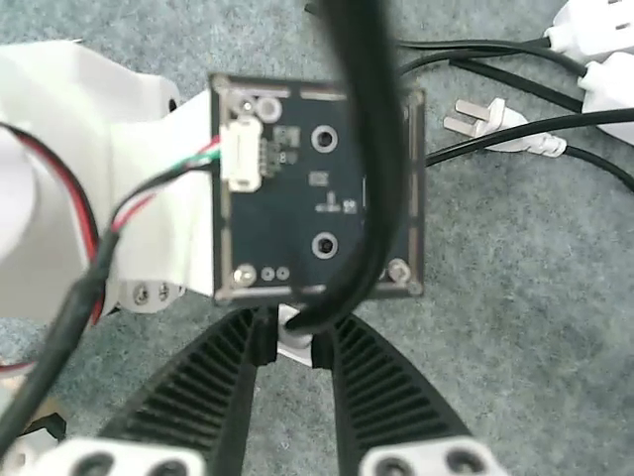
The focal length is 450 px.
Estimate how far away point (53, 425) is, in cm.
20.9
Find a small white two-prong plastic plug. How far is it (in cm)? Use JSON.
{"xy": [496, 118], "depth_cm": 19.2}
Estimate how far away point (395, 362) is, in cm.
10.0
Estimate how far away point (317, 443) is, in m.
0.20
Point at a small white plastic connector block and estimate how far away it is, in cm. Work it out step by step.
Location: (241, 136)
Edge pixels: (241, 116), (241, 191)
Size in pixels = 191 - 116 = 75 px
Physical size ≈ 1.3 cm
Distance from the camera = focal length × physical size / size in pixels = 450 × 1.3 / 75 = 7.8 cm
